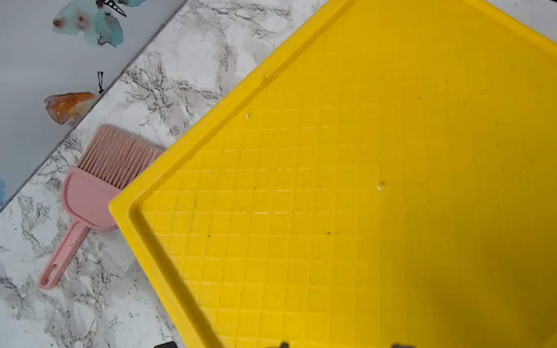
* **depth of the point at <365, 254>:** 14.2 centimeters
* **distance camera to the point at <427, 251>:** 13.5 centimeters
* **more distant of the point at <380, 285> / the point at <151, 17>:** the point at <151, 17>
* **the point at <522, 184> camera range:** 13.2 centimeters
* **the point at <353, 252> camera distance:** 14.4 centimeters
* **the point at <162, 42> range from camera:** 55.7 centimeters
